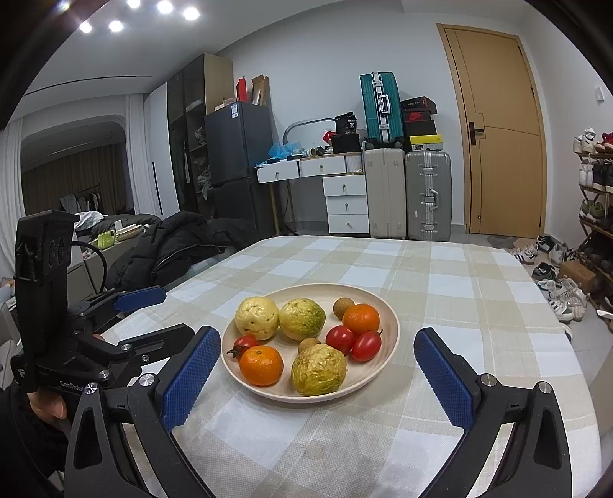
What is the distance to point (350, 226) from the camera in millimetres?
1912

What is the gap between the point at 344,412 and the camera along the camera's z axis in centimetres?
17.2

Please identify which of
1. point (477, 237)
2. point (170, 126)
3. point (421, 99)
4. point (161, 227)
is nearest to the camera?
point (161, 227)

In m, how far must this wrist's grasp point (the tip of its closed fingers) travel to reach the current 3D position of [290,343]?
0.146

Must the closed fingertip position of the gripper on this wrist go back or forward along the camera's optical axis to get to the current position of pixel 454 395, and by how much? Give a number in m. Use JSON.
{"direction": "back", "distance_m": 0.065}

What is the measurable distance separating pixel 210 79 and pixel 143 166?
1687 mm

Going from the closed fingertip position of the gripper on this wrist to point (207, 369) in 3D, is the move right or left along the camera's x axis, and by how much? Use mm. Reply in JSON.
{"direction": "left", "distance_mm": 49}

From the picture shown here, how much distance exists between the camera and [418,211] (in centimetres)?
159.9

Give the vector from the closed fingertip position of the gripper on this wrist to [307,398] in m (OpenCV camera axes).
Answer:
(-0.009, 0.068, 0.033)

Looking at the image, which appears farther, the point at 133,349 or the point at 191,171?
the point at 191,171

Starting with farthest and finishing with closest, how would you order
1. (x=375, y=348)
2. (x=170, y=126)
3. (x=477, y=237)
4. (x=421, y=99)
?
(x=170, y=126) → (x=477, y=237) → (x=421, y=99) → (x=375, y=348)

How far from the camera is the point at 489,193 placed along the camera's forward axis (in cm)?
170.4

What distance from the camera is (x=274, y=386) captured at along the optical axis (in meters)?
0.200

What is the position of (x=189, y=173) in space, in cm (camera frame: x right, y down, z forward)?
(-157.9, -113.1, 244.7)

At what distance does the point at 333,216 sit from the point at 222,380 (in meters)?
1.822

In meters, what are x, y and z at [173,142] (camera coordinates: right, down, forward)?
(-1.891, -1.607, 2.354)

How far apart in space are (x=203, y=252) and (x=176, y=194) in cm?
245.3

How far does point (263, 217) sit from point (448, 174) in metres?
1.690

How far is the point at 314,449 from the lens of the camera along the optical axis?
0.461 feet

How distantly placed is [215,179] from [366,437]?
8.471 feet

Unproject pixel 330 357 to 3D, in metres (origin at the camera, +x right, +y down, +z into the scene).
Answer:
(0.011, 0.075, 0.181)

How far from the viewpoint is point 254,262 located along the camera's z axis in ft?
1.736

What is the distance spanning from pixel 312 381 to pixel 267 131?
2.455 metres

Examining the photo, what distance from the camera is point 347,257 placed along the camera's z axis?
0.499 meters

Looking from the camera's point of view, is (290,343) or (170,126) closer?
(290,343)

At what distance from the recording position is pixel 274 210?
2.305 m

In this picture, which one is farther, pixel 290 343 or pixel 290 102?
pixel 290 102
